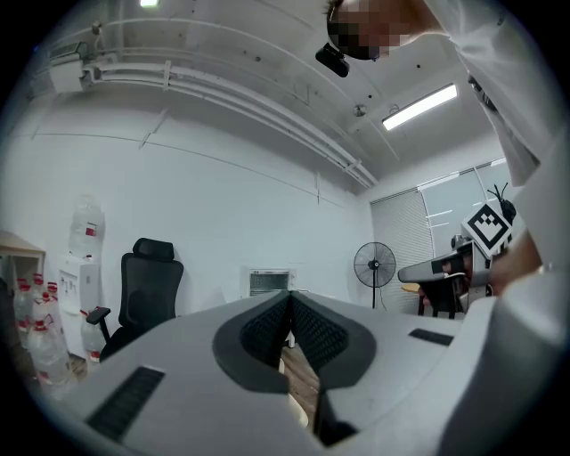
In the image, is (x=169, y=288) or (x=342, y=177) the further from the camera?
(x=342, y=177)

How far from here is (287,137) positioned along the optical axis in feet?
6.997

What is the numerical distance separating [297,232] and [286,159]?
1.158 metres

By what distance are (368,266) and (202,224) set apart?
100.63 inches

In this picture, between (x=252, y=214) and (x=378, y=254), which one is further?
(x=378, y=254)

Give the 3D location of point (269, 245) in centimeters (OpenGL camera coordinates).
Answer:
(-20.2, -22.1, -151.9)

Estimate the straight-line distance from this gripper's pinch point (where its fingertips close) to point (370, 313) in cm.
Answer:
6.2

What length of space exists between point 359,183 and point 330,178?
1.018 m

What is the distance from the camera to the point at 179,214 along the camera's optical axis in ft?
3.480

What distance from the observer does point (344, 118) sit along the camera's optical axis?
6.923 ft

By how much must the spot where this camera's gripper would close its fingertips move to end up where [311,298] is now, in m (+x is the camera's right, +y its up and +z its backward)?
(0.011, -0.004, 0.013)

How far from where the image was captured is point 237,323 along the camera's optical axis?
6.3 centimetres

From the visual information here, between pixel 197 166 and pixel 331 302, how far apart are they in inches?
65.86

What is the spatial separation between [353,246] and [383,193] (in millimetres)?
1328

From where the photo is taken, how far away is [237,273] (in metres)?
1.260

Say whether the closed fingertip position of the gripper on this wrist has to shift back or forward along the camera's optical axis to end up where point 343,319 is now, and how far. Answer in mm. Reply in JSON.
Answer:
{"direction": "back", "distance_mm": 44}

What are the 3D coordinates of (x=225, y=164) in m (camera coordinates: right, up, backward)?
(-0.718, 0.727, -1.414)

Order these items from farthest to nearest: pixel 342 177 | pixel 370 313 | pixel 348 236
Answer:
pixel 342 177, pixel 348 236, pixel 370 313

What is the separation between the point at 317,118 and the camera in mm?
2068

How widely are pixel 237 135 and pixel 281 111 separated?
2.262 ft

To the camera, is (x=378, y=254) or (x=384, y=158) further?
(x=384, y=158)

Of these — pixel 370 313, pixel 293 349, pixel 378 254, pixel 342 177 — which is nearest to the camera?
pixel 370 313

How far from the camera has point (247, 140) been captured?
5.427 feet

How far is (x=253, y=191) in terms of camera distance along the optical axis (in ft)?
5.073

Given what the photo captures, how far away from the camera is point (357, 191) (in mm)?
3011

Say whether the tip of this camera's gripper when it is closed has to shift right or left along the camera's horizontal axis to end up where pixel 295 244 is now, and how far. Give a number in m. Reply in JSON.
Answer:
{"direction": "right", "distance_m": 0.098}

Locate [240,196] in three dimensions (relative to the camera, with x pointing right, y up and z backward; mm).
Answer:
(-527, 335, -1438)
